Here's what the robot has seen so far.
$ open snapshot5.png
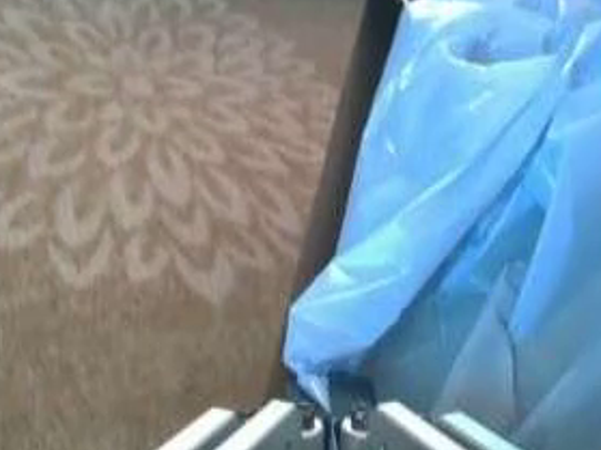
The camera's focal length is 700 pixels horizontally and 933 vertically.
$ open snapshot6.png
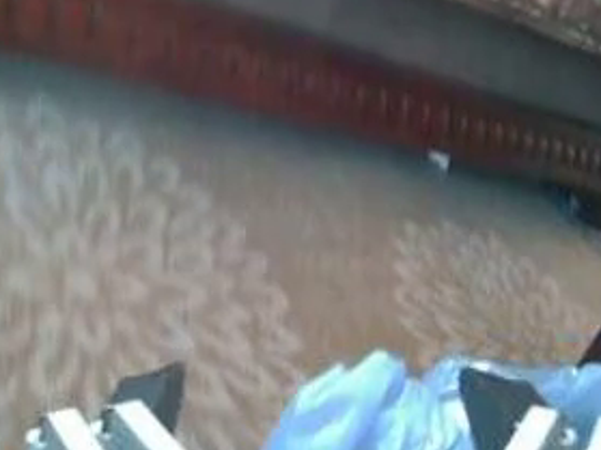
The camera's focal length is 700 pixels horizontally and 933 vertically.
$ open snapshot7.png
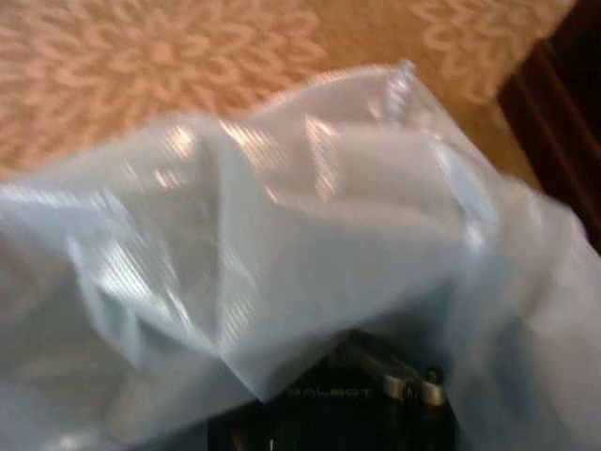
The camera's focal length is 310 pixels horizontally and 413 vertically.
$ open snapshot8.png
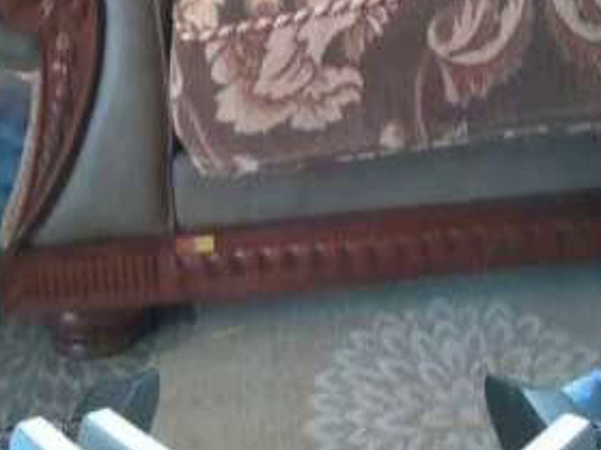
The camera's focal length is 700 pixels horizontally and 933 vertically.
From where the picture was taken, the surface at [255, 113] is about 90 centimeters away.
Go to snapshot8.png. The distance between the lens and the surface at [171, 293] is 106 centimeters.
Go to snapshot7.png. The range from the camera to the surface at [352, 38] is 48 centimeters.
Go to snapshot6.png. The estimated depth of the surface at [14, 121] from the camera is 72 centimeters.
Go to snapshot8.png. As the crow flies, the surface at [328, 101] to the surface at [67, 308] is 46 centimeters.
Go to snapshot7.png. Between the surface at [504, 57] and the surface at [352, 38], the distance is 25 centimeters.
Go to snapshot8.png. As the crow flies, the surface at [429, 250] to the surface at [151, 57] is 46 centimeters.
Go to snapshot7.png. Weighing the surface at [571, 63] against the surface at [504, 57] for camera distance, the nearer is the surface at [571, 63].
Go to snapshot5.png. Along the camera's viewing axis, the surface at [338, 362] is 20 centimeters out.
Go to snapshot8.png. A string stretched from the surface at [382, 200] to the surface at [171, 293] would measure 33 centimeters.
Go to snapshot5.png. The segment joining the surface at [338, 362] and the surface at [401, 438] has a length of 4 centimeters.
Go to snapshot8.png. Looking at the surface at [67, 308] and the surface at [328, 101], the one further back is the surface at [67, 308].
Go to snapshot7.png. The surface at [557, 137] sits 38 centimeters from the camera.
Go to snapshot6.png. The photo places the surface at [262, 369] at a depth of 67 centimeters.
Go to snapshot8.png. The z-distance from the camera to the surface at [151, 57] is 94 centimeters.
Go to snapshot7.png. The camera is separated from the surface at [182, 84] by 43 centimeters.
